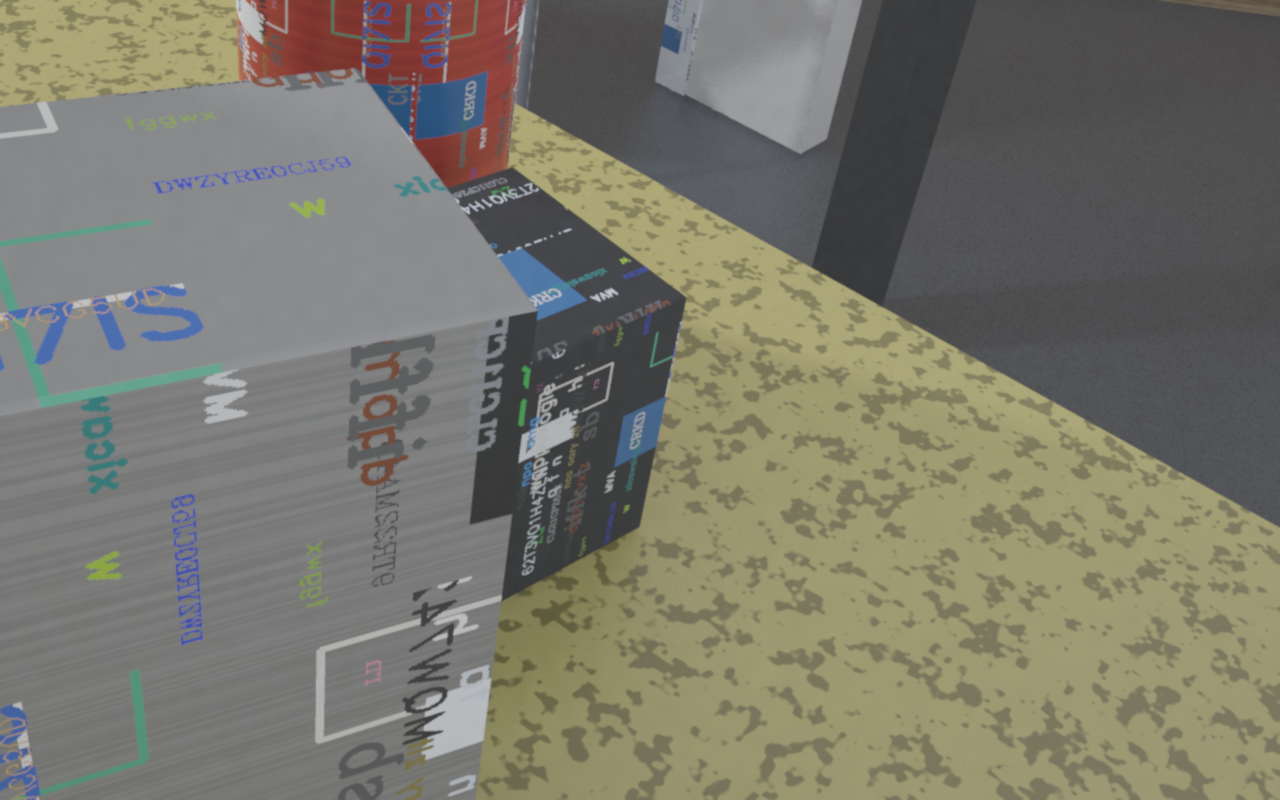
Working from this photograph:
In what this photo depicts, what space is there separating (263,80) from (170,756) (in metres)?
0.093

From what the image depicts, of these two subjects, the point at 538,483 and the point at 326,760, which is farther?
the point at 538,483

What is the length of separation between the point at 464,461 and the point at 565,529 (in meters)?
0.191

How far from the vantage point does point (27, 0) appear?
1.905 ft

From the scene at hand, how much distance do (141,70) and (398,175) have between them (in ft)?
1.318

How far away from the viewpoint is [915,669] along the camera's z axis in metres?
0.379

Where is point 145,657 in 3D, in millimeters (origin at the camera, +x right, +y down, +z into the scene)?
(-60, 31, 181)

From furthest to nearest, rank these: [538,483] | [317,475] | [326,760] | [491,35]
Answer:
[491,35] → [538,483] → [326,760] → [317,475]

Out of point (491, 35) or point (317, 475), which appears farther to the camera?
point (491, 35)

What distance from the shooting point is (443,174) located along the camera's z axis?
0.398 m

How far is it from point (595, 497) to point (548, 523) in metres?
0.015

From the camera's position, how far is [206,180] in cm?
18.6

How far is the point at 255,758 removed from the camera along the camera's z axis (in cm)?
20.4

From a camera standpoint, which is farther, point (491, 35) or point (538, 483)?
point (491, 35)

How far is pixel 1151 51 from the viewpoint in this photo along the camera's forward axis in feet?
9.900

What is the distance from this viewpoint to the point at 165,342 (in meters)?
0.161

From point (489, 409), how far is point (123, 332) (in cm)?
4.4

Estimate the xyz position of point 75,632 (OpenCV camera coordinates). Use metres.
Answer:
(-0.066, 0.027, 0.173)

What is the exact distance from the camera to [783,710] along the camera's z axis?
0.362m

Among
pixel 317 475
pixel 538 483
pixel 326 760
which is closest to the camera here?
pixel 317 475

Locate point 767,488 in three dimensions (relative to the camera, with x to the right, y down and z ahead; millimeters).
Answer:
(36, 25, 424)

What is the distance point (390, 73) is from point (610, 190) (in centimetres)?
17.2

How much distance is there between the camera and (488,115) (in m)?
0.398
